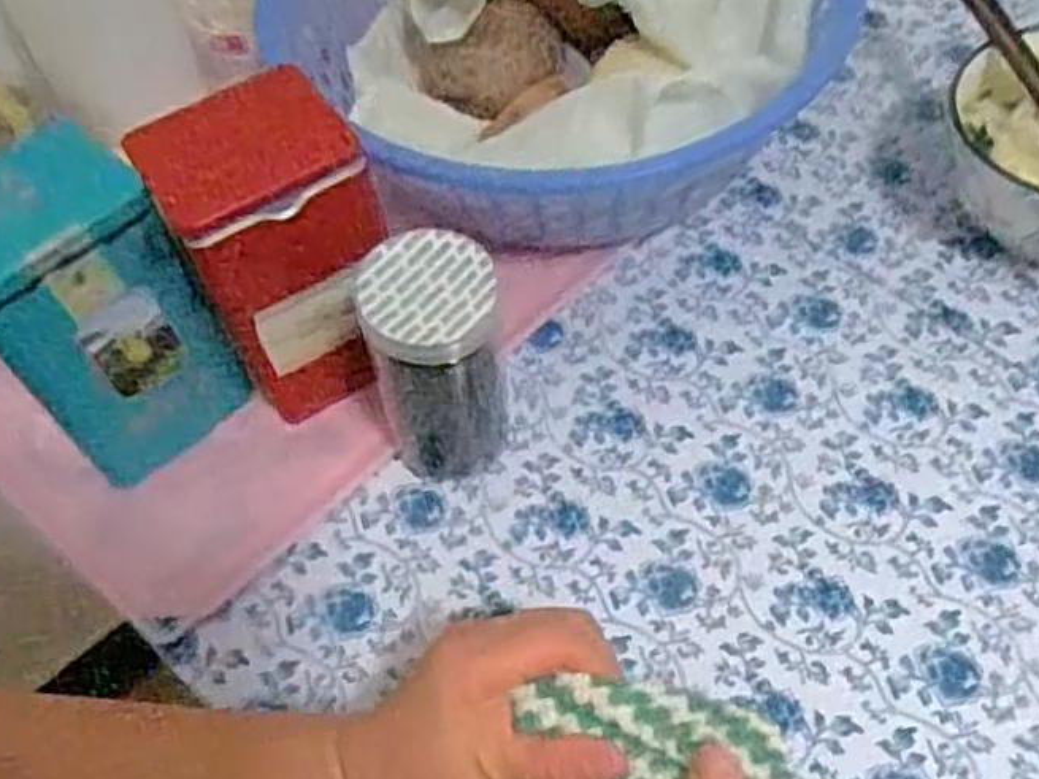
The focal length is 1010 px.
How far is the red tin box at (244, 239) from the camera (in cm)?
47.0
